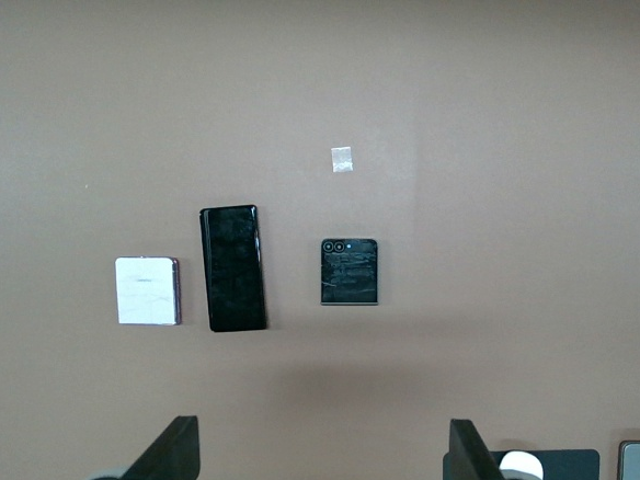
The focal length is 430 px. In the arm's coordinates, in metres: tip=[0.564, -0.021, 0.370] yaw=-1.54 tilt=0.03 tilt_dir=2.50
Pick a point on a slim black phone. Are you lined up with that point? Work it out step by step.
Slim black phone: at (230, 227)
Where the gripper would land: (349, 284)
Error right in the picture: about -0.147 m
Error up in the picture: about 0.074 m
Picture right, in the arm's axes = (cos(yaw), sin(yaw)) = (cos(-1.54), sin(-1.54)) = (0.031, -1.000)
Picture up, in the arm's axes = (-sin(yaw), cos(yaw)) = (1.000, 0.031)
Move = error right * picture right + error up * picture up = -0.147 * (0.031, -1.000) + 0.074 * (1.000, 0.031) = (0.069, 0.149) m
New position = tip + move = (0.564, -0.021) + (0.069, 0.149) = (0.633, 0.128) m
Length of the move = sqrt(0.069^2 + 0.149^2) = 0.164 m
Lined up (within 0.02 m)? 0.164 >= 0.02, so no
